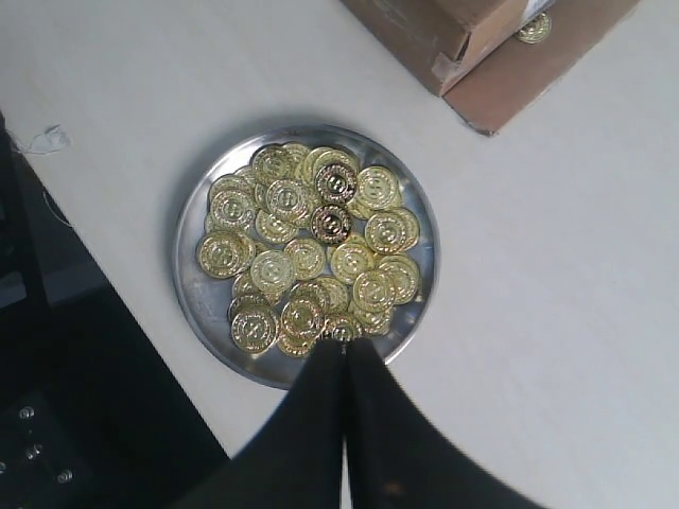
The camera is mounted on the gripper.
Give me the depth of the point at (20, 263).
0.525 m
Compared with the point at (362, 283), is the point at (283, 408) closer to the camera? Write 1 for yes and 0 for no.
1
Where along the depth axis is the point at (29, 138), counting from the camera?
0.422 m
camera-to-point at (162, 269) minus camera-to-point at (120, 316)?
-0.127 m
